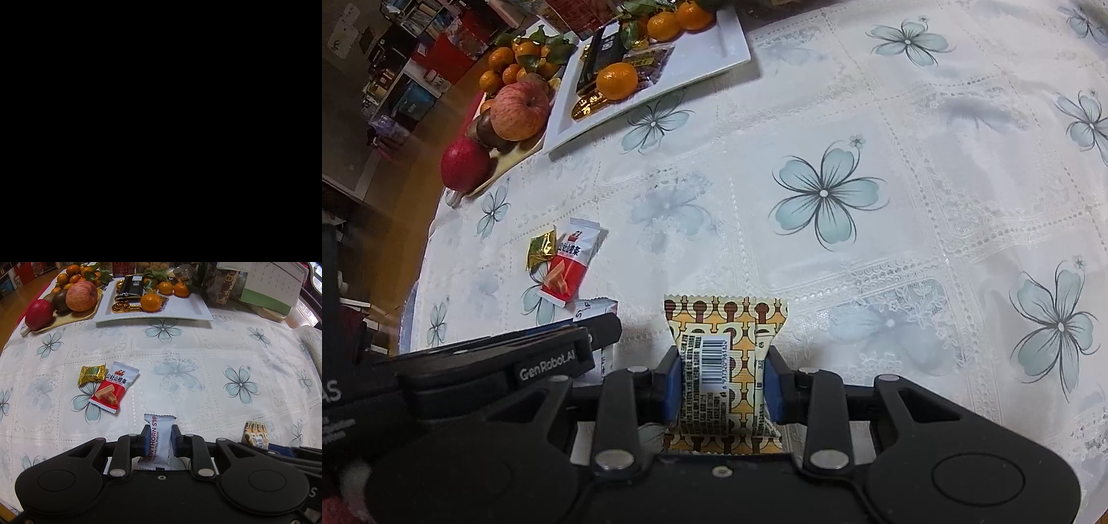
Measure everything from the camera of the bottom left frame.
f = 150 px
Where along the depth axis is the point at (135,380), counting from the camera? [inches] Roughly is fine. 9 inches.
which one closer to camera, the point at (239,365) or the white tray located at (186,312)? The point at (239,365) is in front.
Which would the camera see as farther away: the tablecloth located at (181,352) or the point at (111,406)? The farther one is the tablecloth located at (181,352).
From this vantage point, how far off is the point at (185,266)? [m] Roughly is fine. 0.29 metres, roughly.
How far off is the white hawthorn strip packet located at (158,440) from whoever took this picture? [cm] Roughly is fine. Somewhere near 14 centimetres.
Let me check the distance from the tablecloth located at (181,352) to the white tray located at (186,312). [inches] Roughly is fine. It's about 5 inches.
